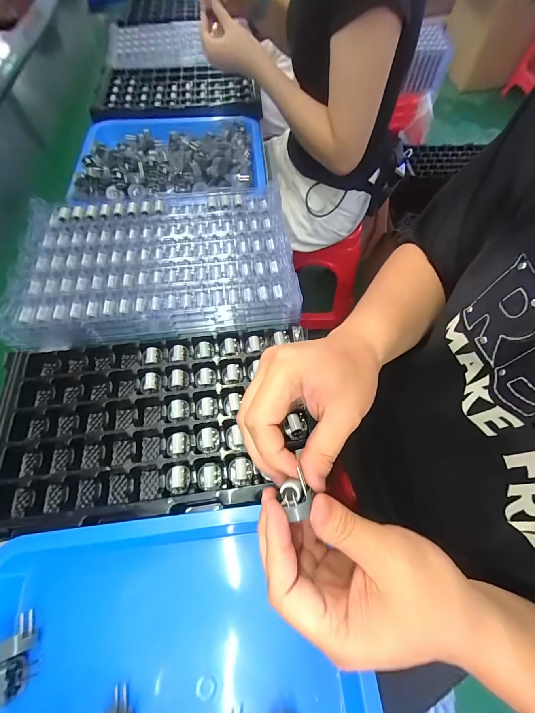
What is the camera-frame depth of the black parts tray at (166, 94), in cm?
66.5
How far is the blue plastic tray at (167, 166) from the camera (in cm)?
53.9
